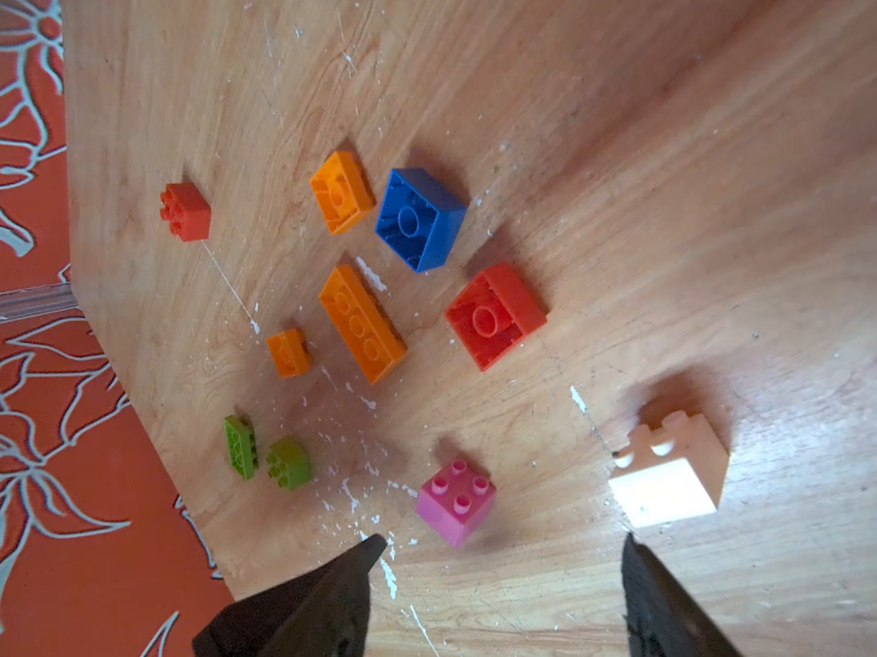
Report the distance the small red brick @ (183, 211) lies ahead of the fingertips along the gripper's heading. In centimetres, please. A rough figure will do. 27 centimetres
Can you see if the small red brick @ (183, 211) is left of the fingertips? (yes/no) yes
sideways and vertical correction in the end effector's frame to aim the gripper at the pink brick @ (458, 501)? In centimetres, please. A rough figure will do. 2 centimetres left and 9 centimetres down
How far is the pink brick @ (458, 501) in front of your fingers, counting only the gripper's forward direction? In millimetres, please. 100 millimetres
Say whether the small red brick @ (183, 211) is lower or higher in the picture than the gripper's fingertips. higher
